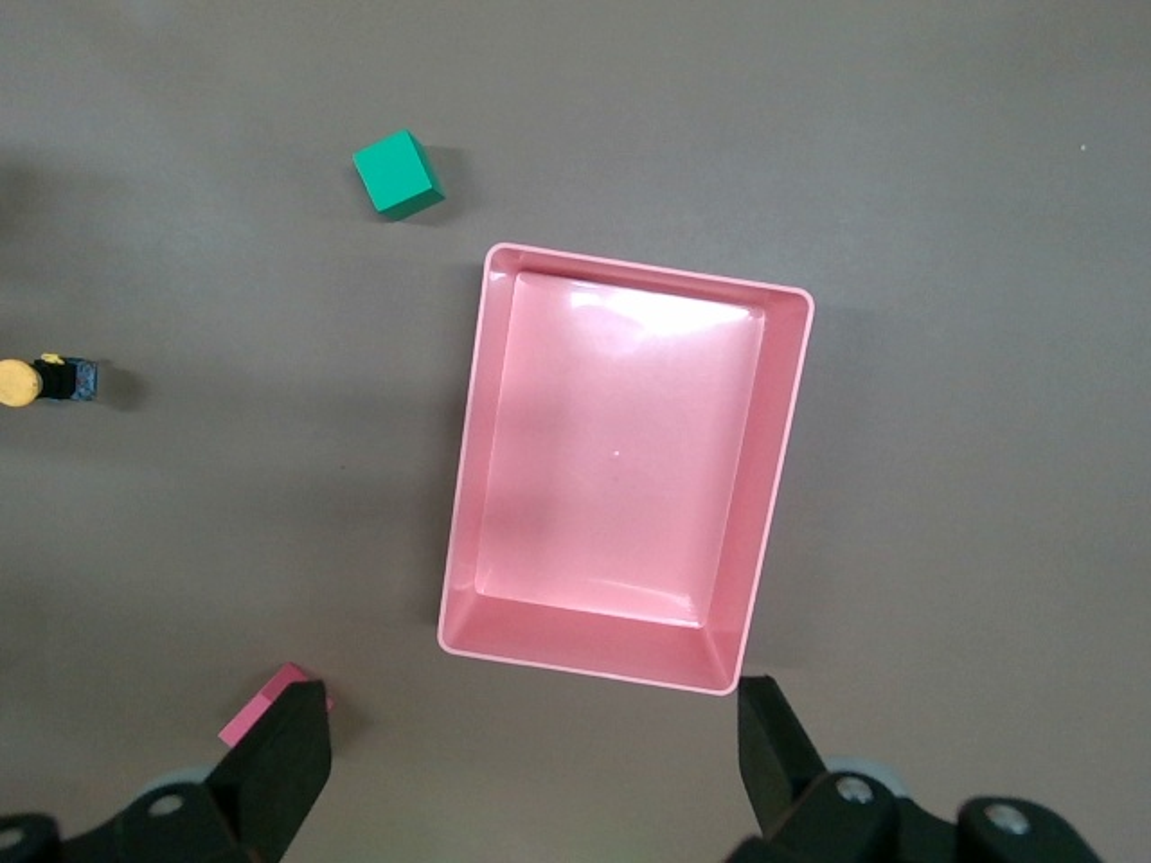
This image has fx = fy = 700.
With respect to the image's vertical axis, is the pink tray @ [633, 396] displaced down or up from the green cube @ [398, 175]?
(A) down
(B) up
A
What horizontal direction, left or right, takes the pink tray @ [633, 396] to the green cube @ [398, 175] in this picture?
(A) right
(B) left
B
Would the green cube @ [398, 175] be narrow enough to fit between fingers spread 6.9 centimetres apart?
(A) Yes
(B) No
A
